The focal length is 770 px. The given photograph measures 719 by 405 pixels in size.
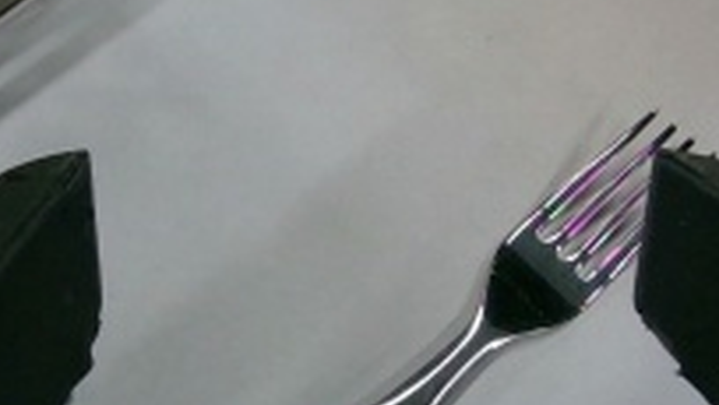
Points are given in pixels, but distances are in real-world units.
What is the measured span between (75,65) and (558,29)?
13.5cm

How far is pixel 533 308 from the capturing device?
0.185 meters

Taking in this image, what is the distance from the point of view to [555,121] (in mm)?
207

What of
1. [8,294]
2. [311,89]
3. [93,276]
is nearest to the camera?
[8,294]

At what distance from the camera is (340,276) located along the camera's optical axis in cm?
18.5

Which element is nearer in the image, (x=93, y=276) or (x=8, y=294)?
(x=8, y=294)

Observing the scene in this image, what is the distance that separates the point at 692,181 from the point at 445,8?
0.138m

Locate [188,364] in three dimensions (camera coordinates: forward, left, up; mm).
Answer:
(173, 39, -36)

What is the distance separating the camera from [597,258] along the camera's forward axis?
0.193 meters

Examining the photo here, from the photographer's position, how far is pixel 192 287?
180 mm

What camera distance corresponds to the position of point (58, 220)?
8.4 cm

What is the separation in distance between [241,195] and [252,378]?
0.045m

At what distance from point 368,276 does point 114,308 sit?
6.0 centimetres

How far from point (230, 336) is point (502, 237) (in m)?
0.070

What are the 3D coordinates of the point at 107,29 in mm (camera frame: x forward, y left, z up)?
(203, 69, 47)

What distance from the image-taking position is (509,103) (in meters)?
0.208

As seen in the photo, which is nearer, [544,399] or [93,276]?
[93,276]

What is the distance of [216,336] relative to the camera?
0.176 meters

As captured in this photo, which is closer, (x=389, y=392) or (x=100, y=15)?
(x=389, y=392)

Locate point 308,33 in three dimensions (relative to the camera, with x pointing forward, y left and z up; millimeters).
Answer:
(210, 14, 47)

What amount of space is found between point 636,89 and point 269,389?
12.7cm

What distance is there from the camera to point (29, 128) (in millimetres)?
190

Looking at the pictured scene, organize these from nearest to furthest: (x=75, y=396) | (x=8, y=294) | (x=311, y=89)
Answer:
1. (x=8, y=294)
2. (x=75, y=396)
3. (x=311, y=89)
